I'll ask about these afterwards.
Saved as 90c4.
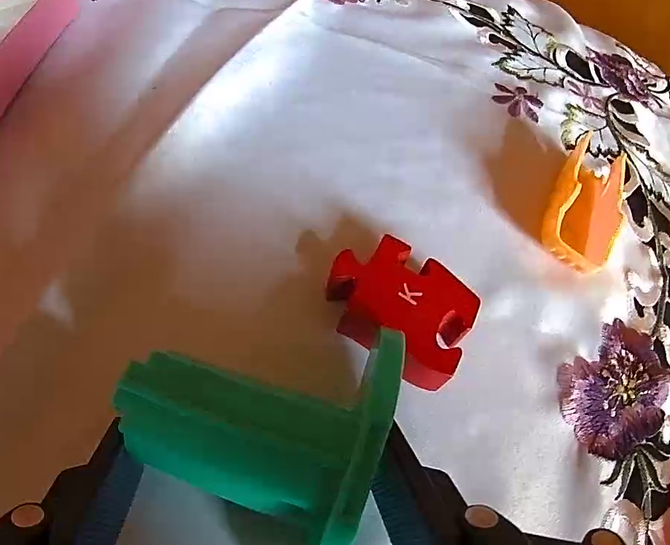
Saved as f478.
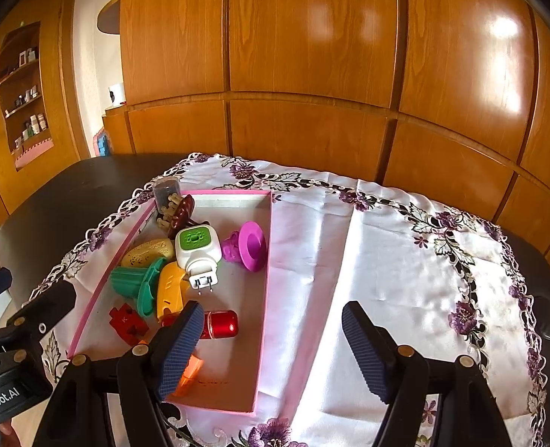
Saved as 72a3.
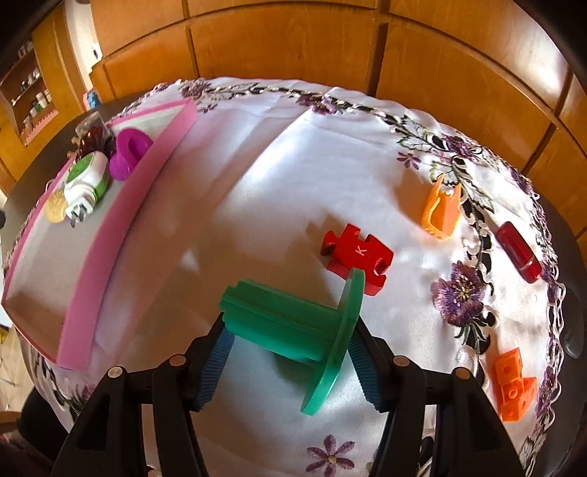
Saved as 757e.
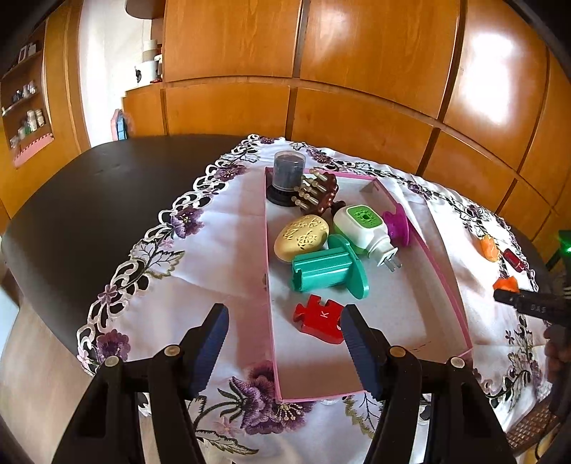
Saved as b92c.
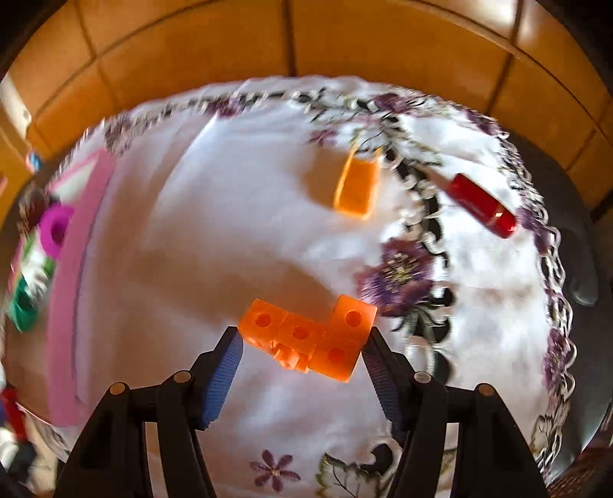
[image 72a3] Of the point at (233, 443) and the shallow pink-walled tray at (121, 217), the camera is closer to the point at (233, 443).
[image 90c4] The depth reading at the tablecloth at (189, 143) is 6.5 in.
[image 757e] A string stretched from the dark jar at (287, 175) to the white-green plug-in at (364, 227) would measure 4.7 in.
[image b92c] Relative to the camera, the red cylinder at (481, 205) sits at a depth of 5.9 in.
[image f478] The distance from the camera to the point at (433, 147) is 16.4 in.
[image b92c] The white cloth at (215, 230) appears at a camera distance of 6.5 in.
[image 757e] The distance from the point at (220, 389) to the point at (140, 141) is 27.4 in.
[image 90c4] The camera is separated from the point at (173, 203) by 6.0 in.
